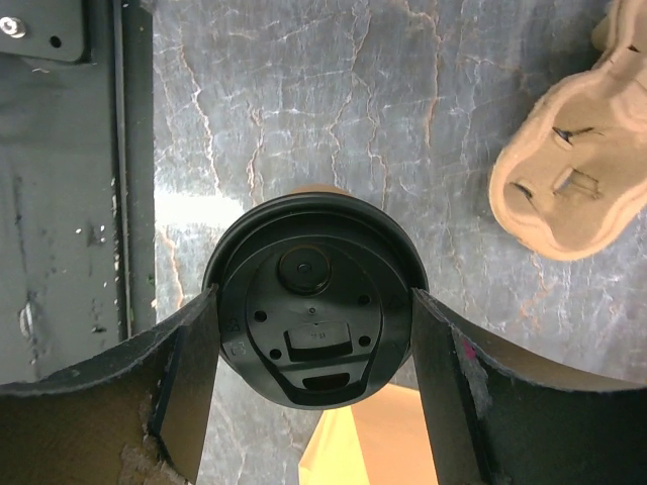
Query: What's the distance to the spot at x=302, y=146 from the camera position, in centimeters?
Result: 26.7
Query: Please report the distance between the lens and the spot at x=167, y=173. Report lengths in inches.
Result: 10.4
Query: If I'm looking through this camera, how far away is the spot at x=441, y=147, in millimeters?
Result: 276
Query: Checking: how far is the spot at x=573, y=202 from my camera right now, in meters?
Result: 0.278
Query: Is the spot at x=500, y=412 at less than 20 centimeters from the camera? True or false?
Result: true
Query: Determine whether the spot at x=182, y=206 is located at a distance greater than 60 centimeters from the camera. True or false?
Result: false
